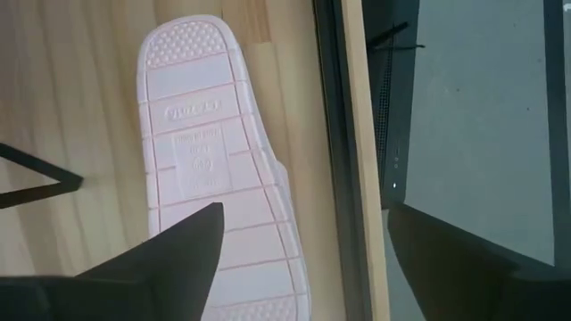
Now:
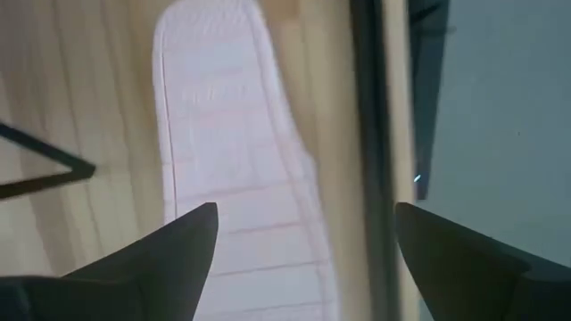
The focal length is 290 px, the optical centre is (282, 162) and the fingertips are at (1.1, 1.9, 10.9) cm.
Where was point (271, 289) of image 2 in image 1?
[247, 285]
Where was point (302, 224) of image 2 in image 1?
[274, 224]
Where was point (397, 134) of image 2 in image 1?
[361, 140]
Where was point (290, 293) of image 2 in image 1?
[264, 288]
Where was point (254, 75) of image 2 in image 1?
[229, 92]
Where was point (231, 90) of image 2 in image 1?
[209, 106]
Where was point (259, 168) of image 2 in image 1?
[234, 175]
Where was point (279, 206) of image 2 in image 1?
[253, 209]
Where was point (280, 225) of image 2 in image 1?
[254, 226]
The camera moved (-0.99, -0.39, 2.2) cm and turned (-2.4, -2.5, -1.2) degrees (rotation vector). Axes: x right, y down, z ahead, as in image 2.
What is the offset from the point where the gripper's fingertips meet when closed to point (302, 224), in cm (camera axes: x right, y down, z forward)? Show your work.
Match in image 1: (274, 224)
Lens distortion: small
With the camera's turn undone = (274, 224) rotated by (2.4, 2.5, 1.2) degrees = (286, 211)
Shift in x = 286 − 302 = -16 px
Pixels from centre = 286 − 282 = 4 px
Depth = (focal length × move right − pixels from centre × move ahead) ÷ shift = (290 × (-0.99) − 4 × 2.2) ÷ (-16) = (-287.1 − 8.8) ÷ (-16) = -295.9 ÷ (-16) = 18.5 cm
Right of the camera = (x − centre x) × depth ÷ focal length = (302 − 282) × 18.5 ÷ 290 = 1.3 cm
Down from the camera = (y − centre y) × depth ÷ focal length = (224 − 162) × 18.5 ÷ 290 = 4.0 cm
From the fingertips = (right, down, depth) − fingertips = (1.3, 4.0, 18.5) − (1.1, 1.9, 10.9) = (0.2, 2.1, 7.6) cm
Between the fingers? no
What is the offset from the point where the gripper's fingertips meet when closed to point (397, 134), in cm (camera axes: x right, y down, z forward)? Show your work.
Match in image 1: (361, 140)
Lens distortion: small
With the camera's turn undone = (361, 140) rotated by (2.4, 2.5, 1.2) degrees = (376, 129)
Shift in x = 376 − 397 = -21 px
Pixels from centre = 376 − 282 = 94 px
Depth = (focal length × move right − pixels from centre × move ahead) ÷ shift = (290 × (-0.99) − 94 × 2.2) ÷ (-21) = (-287.1 − 206.8) ÷ (-21) = -493.9 ÷ (-21) = 23.5 cm
Right of the camera = (x − centre x) × depth ÷ focal length = (397 − 282) × 23.5 ÷ 290 = 9.3 cm
Down from the camera = (y − centre y) × depth ÷ focal length = (134 − 162) × 23.5 ÷ 290 = -2.3 cm
From the fingertips = (right, down, depth) − fingertips = (9.3, -2.3, 23.5) − (1.1, 1.9, 10.9) = (8.2, -4.2, 12.6) cm
Between the fingers? no
